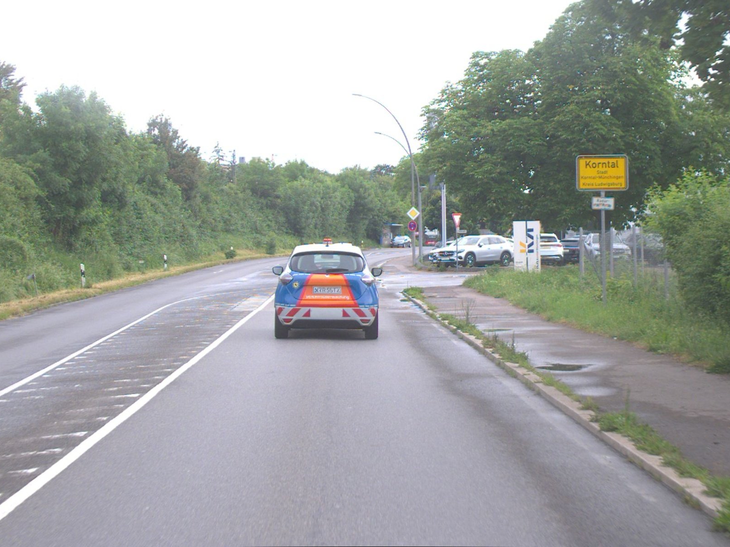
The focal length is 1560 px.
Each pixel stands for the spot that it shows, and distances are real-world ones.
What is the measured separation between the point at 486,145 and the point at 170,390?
39405 millimetres

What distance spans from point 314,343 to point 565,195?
31157 mm

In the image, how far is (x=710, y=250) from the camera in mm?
24239

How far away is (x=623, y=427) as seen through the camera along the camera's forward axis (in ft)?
40.4

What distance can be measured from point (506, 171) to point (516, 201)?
4770 mm

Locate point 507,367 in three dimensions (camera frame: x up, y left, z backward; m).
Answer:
(-1.17, -1.79, -19.62)

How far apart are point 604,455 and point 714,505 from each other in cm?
253

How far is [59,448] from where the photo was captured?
38.6ft

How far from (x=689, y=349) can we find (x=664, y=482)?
10.1m

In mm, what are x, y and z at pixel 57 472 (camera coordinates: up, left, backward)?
(-1335, 2072, -10551)

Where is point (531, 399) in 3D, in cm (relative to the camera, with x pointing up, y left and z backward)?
(-127, -168, -1584)

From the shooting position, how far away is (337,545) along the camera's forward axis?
26.7 ft

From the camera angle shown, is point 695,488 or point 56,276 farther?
point 56,276

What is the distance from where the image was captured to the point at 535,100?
5639 cm

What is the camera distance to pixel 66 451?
11774 millimetres

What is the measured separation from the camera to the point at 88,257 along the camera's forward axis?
6707 centimetres

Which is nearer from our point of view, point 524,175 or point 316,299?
point 316,299

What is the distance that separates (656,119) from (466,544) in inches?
1861

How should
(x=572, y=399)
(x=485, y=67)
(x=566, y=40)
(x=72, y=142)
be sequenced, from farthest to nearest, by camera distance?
(x=72, y=142) > (x=485, y=67) > (x=566, y=40) > (x=572, y=399)

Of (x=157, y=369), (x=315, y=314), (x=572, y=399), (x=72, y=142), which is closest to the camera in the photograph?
(x=572, y=399)

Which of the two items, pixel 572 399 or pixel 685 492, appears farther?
pixel 572 399

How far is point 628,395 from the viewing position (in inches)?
609

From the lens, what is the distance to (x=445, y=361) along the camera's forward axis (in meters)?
20.9
